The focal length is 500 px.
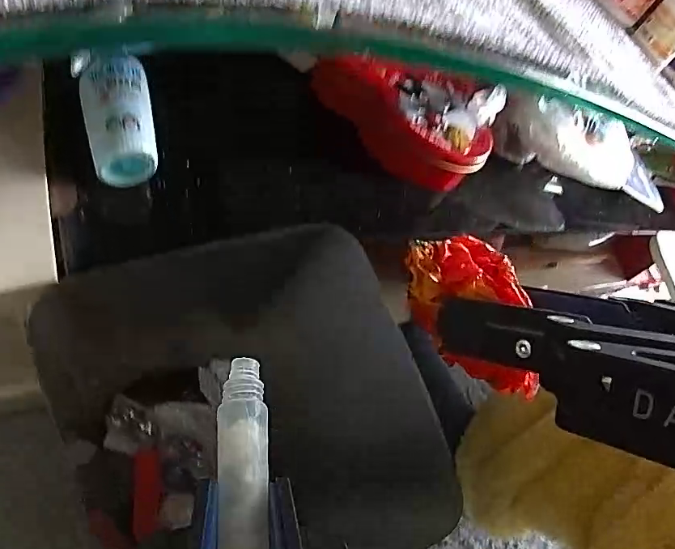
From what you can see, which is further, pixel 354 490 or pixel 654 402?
pixel 354 490

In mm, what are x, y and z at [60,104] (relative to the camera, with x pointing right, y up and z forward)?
(-185, 129, 298)

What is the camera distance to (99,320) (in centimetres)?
21.9

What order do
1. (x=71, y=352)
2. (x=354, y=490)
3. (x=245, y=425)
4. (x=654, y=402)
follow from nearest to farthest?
(x=654, y=402)
(x=245, y=425)
(x=71, y=352)
(x=354, y=490)

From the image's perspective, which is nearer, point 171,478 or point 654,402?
point 654,402

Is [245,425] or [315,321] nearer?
[245,425]

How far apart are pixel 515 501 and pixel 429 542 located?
6.12 inches

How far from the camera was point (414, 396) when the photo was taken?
26.9cm

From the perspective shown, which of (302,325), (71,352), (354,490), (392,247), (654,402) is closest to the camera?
(654,402)

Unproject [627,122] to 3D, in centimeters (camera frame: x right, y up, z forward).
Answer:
(17.7, 9.8, 25.6)

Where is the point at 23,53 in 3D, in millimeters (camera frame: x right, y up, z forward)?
(-79, 65, 106)

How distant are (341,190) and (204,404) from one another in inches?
8.30

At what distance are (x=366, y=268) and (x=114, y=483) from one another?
271 mm

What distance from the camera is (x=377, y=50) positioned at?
16.1 cm

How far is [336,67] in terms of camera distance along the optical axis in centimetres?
37.6

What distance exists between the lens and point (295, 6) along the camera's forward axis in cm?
14.3

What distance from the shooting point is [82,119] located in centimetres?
29.7

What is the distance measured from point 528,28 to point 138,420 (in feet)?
1.308

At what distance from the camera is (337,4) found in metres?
0.151

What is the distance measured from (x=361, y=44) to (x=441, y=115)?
23.9cm

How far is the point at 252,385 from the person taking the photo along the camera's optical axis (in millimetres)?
131

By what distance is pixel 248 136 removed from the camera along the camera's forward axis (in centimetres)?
34.8

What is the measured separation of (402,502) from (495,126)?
1.167 feet
